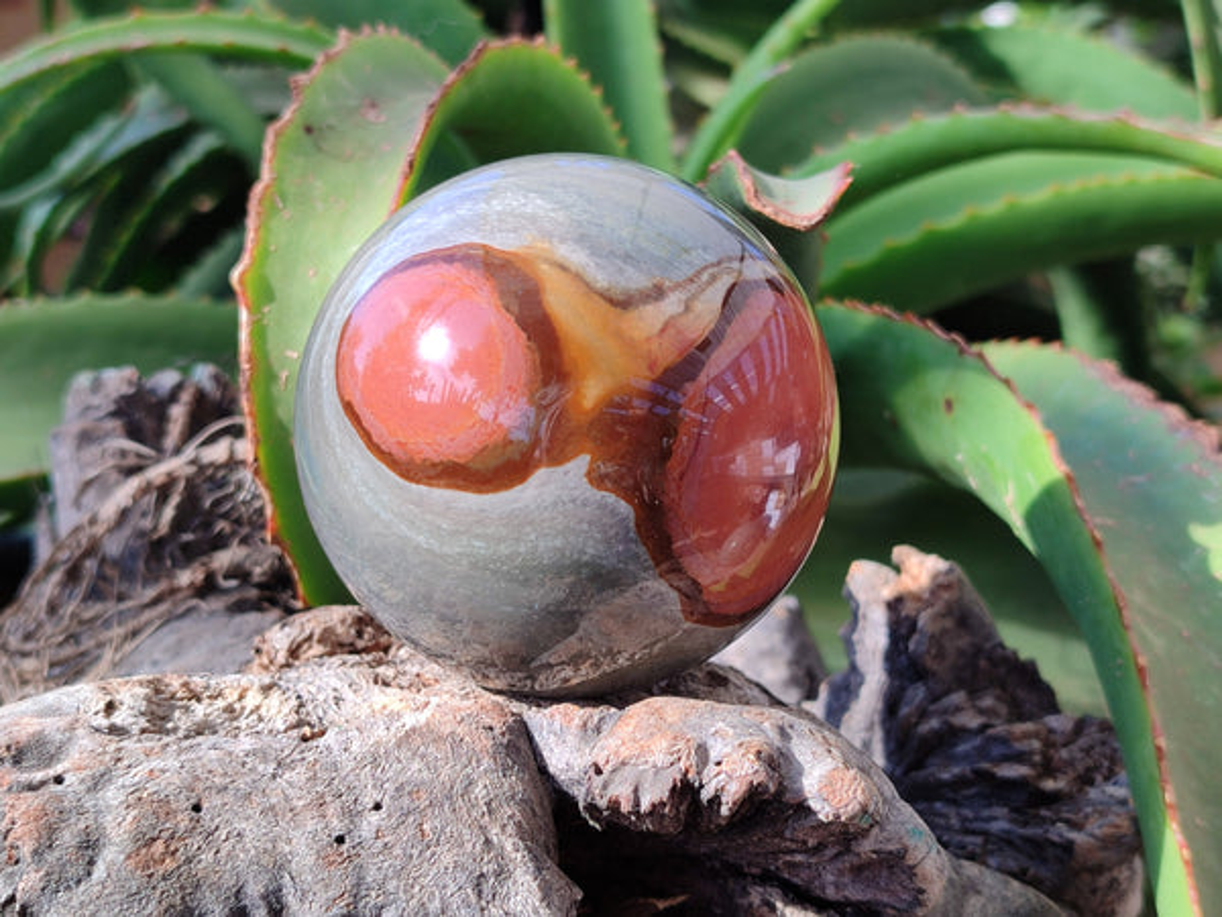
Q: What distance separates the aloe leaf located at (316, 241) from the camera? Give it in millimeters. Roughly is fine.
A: approximately 313 mm
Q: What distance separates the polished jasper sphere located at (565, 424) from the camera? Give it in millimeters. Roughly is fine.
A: approximately 239 mm
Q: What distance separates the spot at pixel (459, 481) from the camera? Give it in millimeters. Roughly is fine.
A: approximately 243 mm
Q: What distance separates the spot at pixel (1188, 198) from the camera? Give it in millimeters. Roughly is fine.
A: approximately 397 mm
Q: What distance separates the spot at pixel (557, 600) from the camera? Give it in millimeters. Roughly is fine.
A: approximately 248 mm
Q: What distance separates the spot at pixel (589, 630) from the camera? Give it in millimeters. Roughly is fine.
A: approximately 253 mm
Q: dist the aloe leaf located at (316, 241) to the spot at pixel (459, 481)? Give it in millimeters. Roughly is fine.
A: approximately 86 mm
